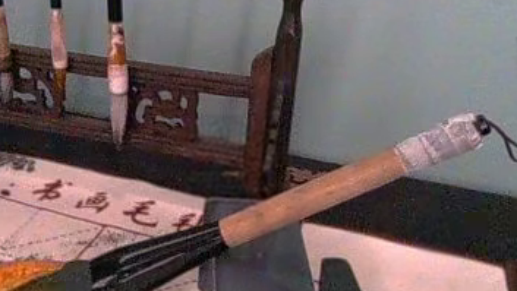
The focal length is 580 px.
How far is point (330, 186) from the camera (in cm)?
23.9
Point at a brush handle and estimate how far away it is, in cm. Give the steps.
Position in the image: (454, 138)
Endpoints: (221, 234), (478, 127)
Size in the image = √((478 - 221)² + (234 - 127)²) = 278 px
Actual size ≈ 11.3 cm
Depth = focal length × actual size / size in the image = 580 × 11.3 / 278 = 23.6 cm
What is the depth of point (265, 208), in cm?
24.8
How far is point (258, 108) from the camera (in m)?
0.333
